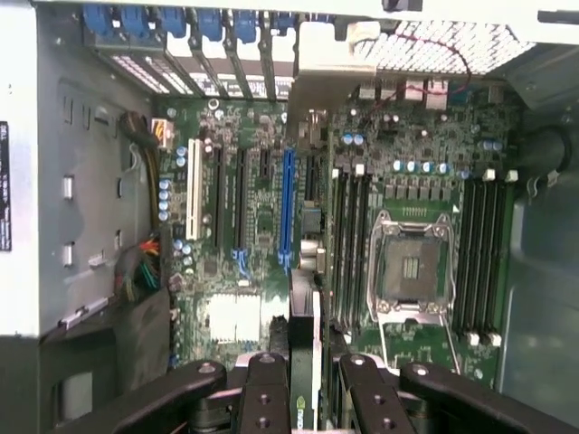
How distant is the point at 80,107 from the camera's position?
207 millimetres

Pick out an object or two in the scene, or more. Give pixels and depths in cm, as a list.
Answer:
- motherboard [262, 226]: 32.1 cm

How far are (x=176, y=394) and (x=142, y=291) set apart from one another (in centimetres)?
21.4

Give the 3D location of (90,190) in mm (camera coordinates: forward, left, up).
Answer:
(222, 125, 19)

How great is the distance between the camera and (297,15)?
19.2 centimetres

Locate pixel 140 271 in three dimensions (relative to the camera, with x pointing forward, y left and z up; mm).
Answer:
(280, 117, -40)

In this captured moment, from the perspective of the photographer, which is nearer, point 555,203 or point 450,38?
point 450,38

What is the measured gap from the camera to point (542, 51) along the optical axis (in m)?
0.220

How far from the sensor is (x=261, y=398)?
8.4 centimetres

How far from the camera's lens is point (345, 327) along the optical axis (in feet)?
1.069

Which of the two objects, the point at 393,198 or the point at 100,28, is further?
the point at 393,198

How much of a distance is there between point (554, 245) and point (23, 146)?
1.166 feet

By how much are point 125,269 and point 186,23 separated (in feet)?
0.553

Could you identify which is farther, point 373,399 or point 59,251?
point 59,251

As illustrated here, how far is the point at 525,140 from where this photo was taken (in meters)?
0.309

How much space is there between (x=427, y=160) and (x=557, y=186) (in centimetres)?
10.0

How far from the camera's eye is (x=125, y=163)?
269 mm

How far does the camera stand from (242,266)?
1.029 feet
